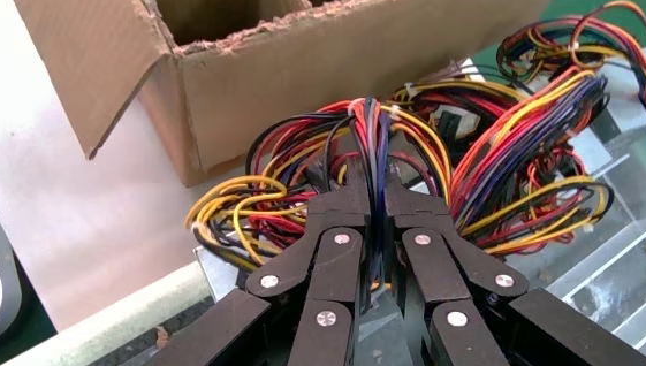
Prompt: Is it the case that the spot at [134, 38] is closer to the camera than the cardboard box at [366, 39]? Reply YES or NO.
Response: YES

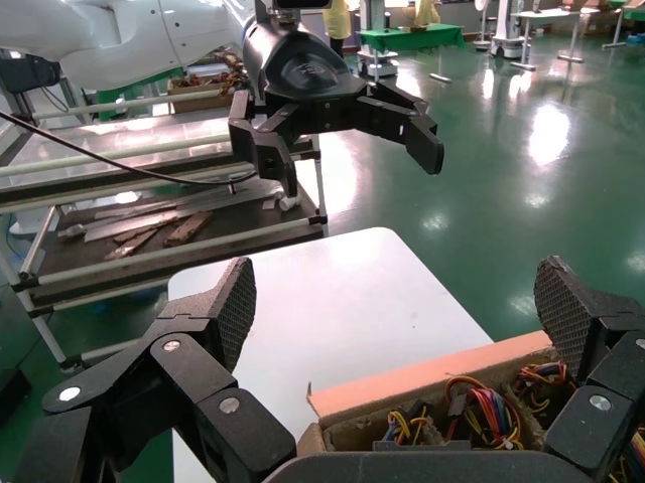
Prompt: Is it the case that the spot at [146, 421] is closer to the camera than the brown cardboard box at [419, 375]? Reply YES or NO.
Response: YES

